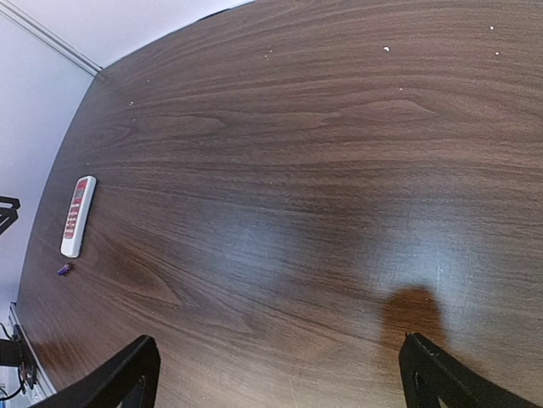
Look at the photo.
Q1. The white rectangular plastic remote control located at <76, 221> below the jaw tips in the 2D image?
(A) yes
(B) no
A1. B

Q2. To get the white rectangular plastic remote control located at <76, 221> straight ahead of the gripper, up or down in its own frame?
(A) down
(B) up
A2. A

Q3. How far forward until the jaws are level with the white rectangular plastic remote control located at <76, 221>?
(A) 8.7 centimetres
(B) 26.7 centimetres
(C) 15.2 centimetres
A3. B

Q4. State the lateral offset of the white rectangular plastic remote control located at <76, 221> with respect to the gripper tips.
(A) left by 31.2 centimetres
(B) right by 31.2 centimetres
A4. A

